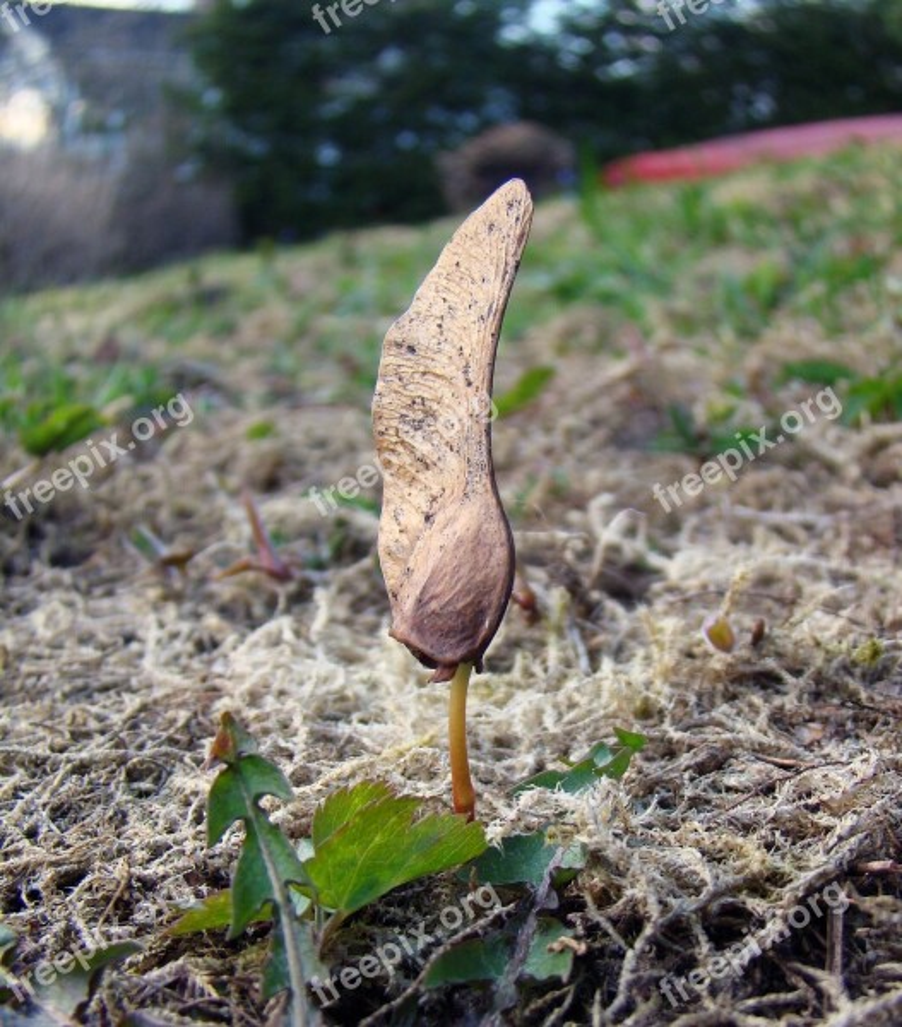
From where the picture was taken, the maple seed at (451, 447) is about 14 centimeters away.
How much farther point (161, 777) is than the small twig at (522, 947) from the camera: 3 centimeters.
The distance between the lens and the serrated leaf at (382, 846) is 13 centimeters.
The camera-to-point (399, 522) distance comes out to 14 centimeters.
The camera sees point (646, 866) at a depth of 14 centimeters.
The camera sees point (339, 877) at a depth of 13 centimeters.
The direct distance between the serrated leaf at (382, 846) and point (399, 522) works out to 3 centimeters.
